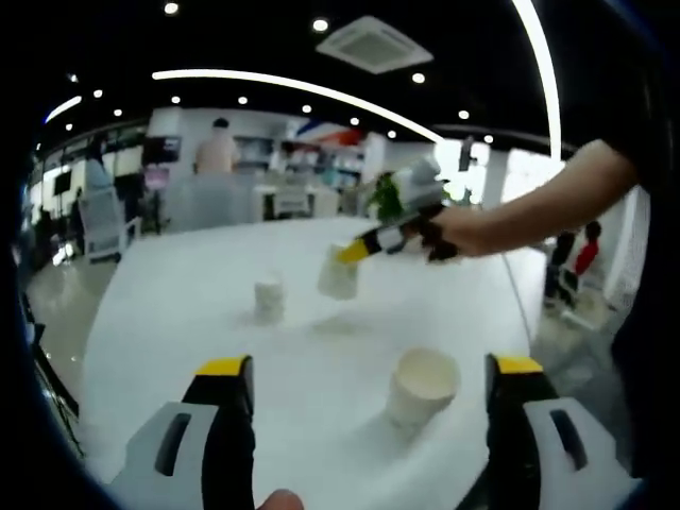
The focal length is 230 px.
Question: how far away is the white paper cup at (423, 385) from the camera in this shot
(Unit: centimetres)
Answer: 19

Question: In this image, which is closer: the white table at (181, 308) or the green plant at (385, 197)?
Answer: white table

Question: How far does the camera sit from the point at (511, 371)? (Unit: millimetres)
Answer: 78

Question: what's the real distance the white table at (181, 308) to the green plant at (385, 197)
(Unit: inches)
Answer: 30

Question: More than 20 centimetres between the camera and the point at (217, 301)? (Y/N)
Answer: Y

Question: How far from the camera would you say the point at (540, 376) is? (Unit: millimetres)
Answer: 67

